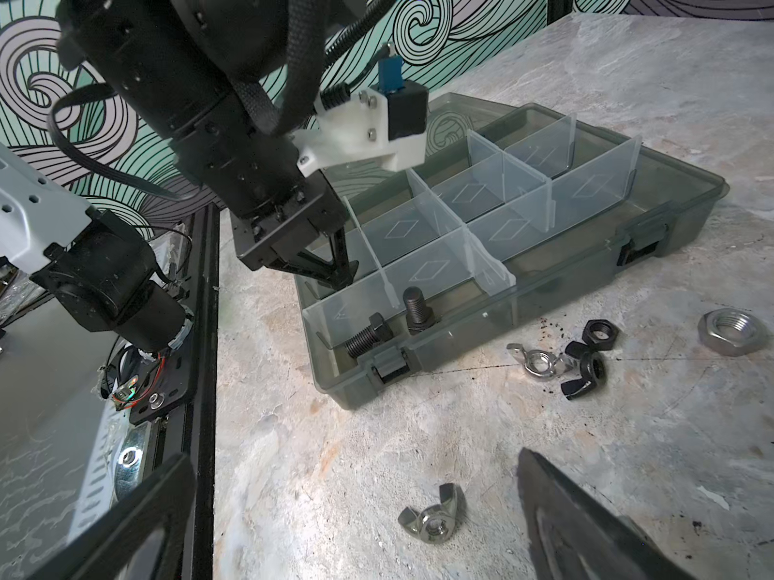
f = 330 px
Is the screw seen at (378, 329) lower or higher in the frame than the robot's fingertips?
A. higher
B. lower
A.
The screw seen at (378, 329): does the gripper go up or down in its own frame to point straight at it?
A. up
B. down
B.
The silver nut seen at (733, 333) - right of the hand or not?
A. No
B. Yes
B.
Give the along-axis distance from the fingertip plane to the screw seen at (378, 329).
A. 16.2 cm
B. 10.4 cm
A.
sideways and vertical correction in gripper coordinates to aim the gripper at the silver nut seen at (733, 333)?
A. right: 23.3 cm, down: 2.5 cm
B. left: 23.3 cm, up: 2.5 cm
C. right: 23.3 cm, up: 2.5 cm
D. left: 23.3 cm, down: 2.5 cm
A.
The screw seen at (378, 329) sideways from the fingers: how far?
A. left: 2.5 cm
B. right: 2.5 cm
B.
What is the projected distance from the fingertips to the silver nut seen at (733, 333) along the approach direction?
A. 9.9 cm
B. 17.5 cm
A.
